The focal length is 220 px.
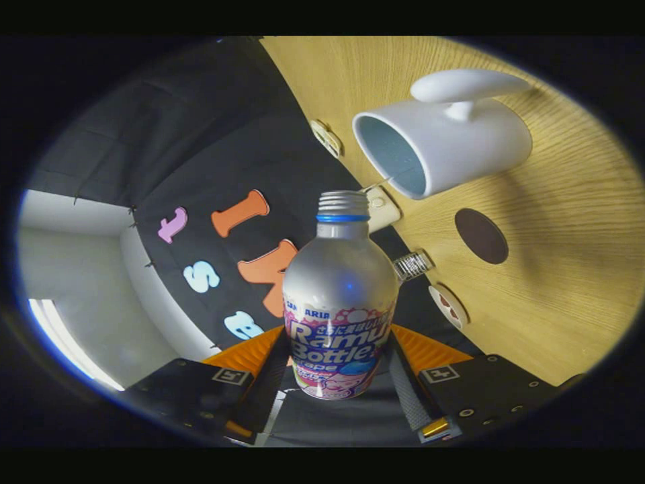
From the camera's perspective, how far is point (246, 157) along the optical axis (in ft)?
2.800

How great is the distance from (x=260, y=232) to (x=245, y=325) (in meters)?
0.544

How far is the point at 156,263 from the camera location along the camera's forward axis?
3.271ft

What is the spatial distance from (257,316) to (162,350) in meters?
1.057

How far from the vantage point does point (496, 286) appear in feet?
1.010

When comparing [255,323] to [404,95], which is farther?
[255,323]

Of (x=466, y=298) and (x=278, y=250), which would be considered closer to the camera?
(x=466, y=298)

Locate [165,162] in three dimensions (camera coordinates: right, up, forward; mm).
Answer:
(-753, 446, 792)

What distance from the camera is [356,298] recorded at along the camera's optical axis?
3.91 inches

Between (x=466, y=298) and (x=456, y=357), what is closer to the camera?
(x=456, y=357)

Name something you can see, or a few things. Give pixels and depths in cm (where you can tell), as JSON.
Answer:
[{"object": "silver bottle", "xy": [340, 296], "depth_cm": 9.9}, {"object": "cream block", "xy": [382, 208], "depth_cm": 53.8}, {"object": "dark round coaster", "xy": [480, 235], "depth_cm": 27.8}, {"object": "pale wall", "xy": [89, 282]}, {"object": "wooden table", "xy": [566, 269]}, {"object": "cream disc", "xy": [325, 138]}]

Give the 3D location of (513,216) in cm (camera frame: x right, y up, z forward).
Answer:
(22.3, 3.8, 18.4)

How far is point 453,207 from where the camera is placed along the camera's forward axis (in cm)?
30.7

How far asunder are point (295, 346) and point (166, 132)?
0.999 m

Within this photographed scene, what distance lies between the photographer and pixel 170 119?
565 millimetres

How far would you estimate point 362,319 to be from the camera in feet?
0.334

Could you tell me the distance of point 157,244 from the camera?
0.968 meters

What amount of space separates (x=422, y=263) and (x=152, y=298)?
162.5 centimetres
